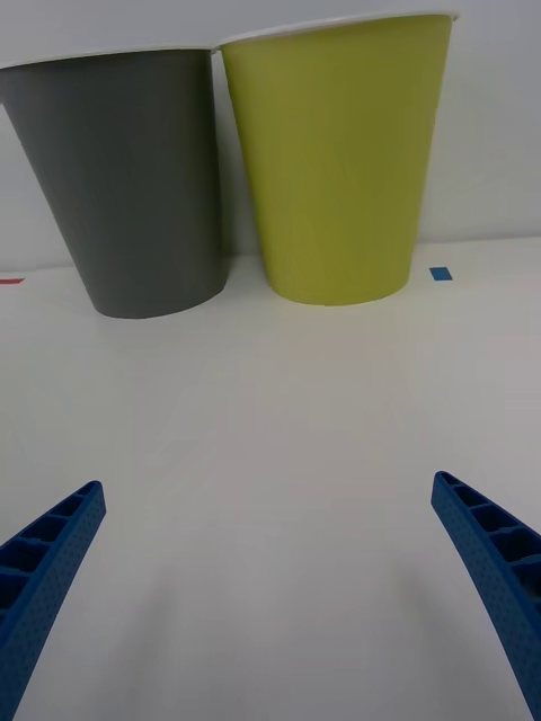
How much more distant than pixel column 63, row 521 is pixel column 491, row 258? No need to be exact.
Approximately 0.39 m

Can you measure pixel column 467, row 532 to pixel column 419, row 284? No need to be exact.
Approximately 0.39 m

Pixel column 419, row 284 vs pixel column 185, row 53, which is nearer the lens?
Pixel column 185, row 53

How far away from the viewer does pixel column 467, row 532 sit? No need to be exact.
Approximately 0.12 m

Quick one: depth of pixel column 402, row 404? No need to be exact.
Approximately 0.30 m

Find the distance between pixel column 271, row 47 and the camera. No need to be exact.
Approximately 0.32 m

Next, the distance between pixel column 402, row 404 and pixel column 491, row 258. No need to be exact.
Approximately 0.30 m

